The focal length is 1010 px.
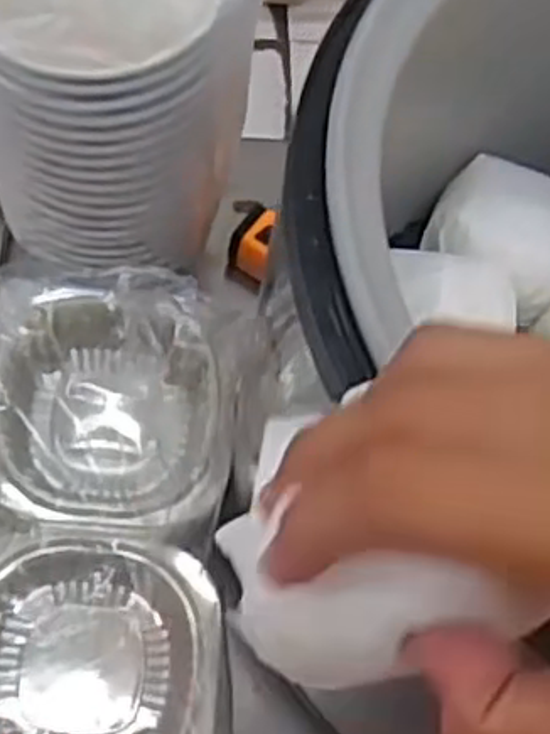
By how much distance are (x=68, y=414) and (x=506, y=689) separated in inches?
14.99

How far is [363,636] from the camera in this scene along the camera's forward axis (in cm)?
22.8

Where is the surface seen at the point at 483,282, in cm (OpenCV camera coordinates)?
(10.1, -4.1, 50.2)

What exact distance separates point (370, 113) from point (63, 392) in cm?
27.7

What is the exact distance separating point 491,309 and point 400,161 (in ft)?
0.310

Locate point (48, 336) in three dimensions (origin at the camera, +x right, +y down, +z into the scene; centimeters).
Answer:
(-12.3, -1.6, 54.2)

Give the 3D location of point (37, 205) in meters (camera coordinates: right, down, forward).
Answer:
(-0.130, -0.089, 0.549)

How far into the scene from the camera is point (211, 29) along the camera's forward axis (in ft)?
1.543

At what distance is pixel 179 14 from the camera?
0.474 meters

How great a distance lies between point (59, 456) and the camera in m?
0.550

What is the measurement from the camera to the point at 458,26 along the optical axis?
0.501 meters

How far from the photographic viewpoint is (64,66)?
0.446m

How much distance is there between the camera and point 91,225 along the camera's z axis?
548 mm

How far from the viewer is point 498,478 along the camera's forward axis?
187mm

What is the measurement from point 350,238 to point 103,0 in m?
0.228

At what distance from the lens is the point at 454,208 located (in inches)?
20.94

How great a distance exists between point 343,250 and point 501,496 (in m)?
0.151
